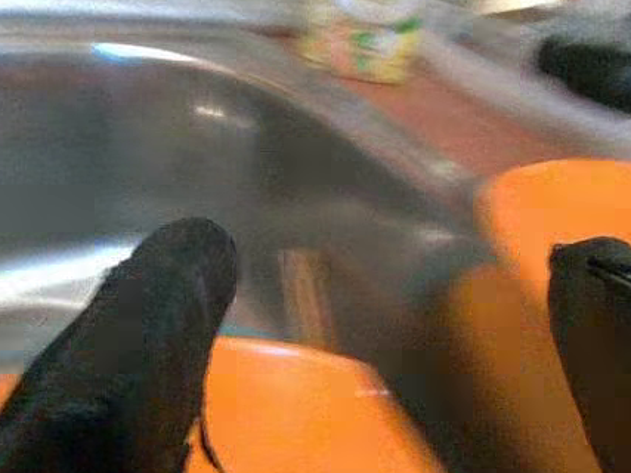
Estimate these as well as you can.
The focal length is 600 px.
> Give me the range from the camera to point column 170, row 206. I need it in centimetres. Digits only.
37.1
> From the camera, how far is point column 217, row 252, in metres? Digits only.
0.093
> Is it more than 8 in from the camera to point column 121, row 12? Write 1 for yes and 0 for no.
1
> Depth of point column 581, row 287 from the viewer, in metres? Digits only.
0.087
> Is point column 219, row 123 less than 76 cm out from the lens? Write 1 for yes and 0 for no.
1
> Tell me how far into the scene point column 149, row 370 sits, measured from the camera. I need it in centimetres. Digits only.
6.4
